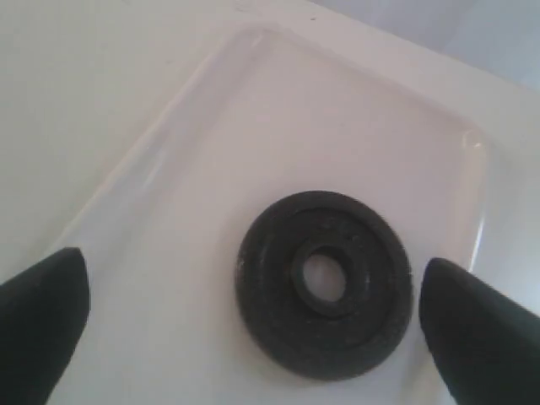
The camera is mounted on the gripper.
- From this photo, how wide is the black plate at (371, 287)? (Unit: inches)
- Maybe 3.5 in.
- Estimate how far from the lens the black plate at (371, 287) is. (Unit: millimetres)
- Close to 210 mm.
